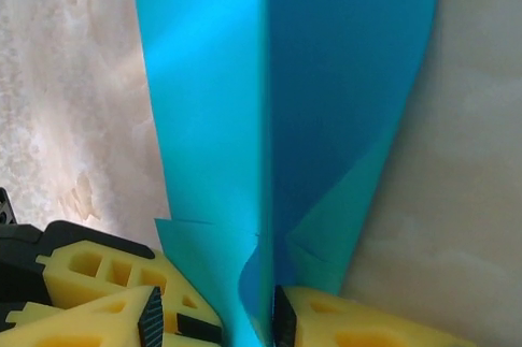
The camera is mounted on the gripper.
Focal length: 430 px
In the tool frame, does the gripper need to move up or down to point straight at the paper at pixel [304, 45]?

up

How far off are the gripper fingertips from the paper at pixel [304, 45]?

6.0 centimetres

